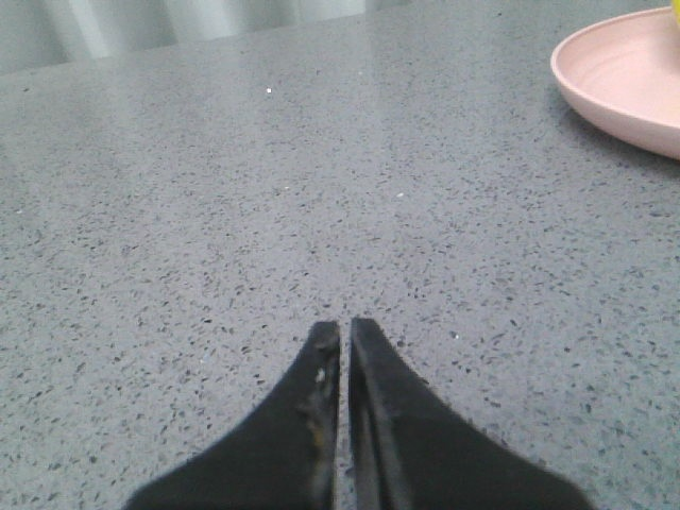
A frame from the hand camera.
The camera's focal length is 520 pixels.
Input: Pixel (291, 327) to pixel (491, 245), how far?
a: 13.2 cm
b: 8.9 cm
c: 6.1 cm
d: 19.4 cm
Output: b: 8.9 cm
Input: Taking pixel (491, 245) as the closer one, how much farther is pixel (245, 186)?
a: 3.6 cm
b: 7.6 cm
Output: b: 7.6 cm
Input: Calculate the distance from pixel (342, 353) to pixel (245, 186).
a: 33.1 cm
b: 52.6 cm
c: 83.7 cm
d: 20.8 cm
Output: d: 20.8 cm
Input: I need to know: is pixel (35, 363) over 10 cm from the camera?
a: No
b: Yes
Output: b: Yes
Input: Straight-line distance, pixel (534, 424) to pixel (605, 470)?
a: 2.0 cm
b: 4.2 cm
Output: a: 2.0 cm
Input: Need depth of pixel (342, 353) from the camera.
a: 91.9 cm
b: 43.9 cm
c: 21.0 cm
d: 10.0 cm
Output: d: 10.0 cm
Input: What is the depth value of pixel (291, 327)?
a: 38.7 cm
b: 19.6 cm
Output: b: 19.6 cm
